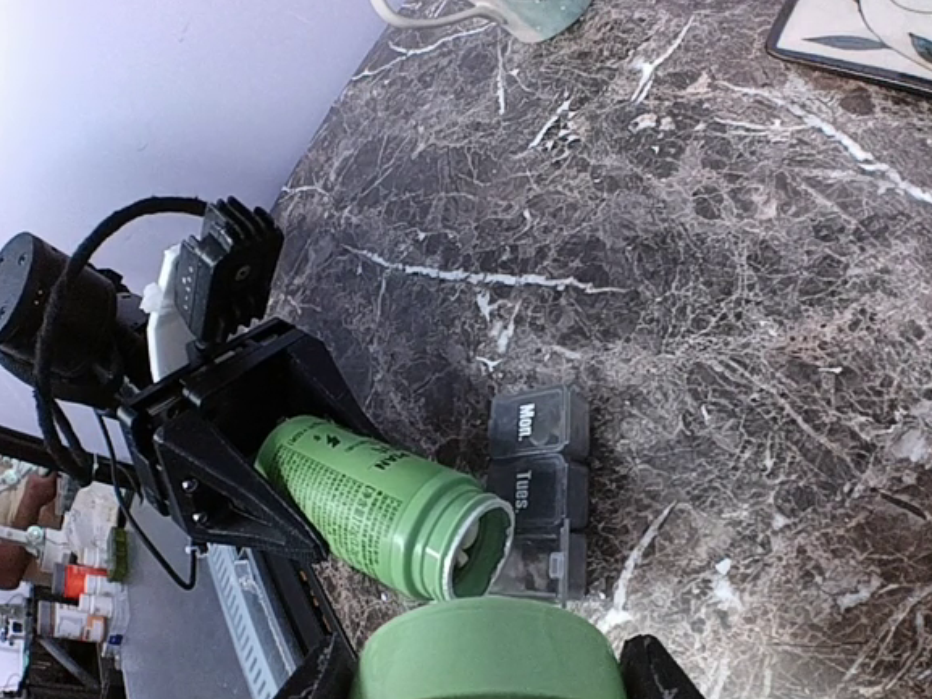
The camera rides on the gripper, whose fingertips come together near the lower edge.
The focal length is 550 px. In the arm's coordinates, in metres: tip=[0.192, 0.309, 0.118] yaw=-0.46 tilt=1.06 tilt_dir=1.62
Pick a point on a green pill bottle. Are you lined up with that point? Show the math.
Green pill bottle: pixel (401, 517)
Going straight down, the gripper lands at: (487, 666)
Gap right in the image ≈ -0.069 m
Gap up in the image ≈ 0.042 m
Image right, in the arm's axes = (cos(yaw), sin(yaw)) = (cos(-0.46), sin(-0.46)) = (0.896, -0.444)
Image up, in the arm's axes = (-sin(yaw), cos(yaw)) = (0.444, 0.896)
Move = gap right * image right + gap up * image up = -0.069 * (0.896, -0.444) + 0.042 * (0.444, 0.896) = (-0.043, 0.068) m
New position = tip + move = (0.192, 0.309) + (-0.043, 0.068) = (0.149, 0.377) m
Length of the move = sqrt((-0.043)^2 + 0.068^2) = 0.080 m
Lined up (within 0.02 m)? 0.080 >= 0.02, so no
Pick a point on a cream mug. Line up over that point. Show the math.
Cream mug: pixel (535, 20)
Going straight down, the gripper lands at: (487, 666)
Gap right in the image ≈ -0.031 m (measured in the arm's xy plane; from this camera angle, the point appears right of the landing spot)
Gap up in the image ≈ 0.370 m
Image right, in the arm's axes = (cos(yaw), sin(yaw)) = (cos(-0.46), sin(-0.46)) = (0.896, -0.444)
Image up, in the arm's axes = (-sin(yaw), cos(yaw)) = (0.444, 0.896)
Move = gap right * image right + gap up * image up = -0.031 * (0.896, -0.444) + 0.370 * (0.444, 0.896) = (0.137, 0.345) m
New position = tip + move = (0.192, 0.309) + (0.137, 0.345) = (0.329, 0.654) m
Length of the move = sqrt(0.137^2 + 0.345^2) = 0.371 m
Already lined up (within 0.02 m)? 0.371 >= 0.02, so no
